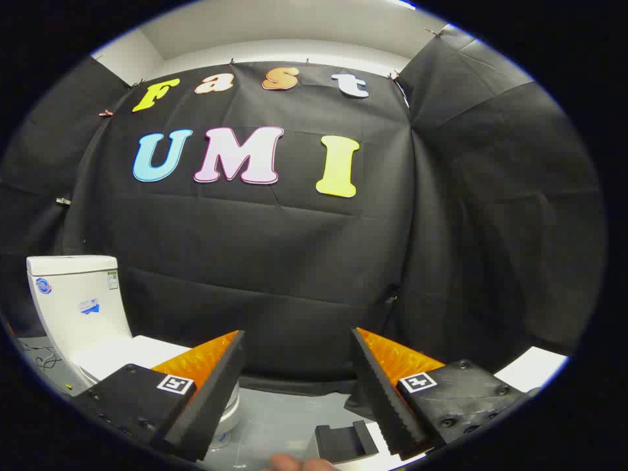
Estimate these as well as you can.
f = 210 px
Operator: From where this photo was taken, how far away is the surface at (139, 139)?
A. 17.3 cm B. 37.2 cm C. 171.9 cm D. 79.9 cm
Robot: D
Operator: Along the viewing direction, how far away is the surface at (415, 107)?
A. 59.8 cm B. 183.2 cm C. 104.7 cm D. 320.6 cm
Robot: C
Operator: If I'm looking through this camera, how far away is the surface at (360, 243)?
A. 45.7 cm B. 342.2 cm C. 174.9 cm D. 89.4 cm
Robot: D
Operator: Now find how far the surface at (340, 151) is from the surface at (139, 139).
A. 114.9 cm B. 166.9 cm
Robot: A
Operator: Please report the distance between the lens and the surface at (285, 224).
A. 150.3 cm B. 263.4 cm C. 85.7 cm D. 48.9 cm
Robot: C
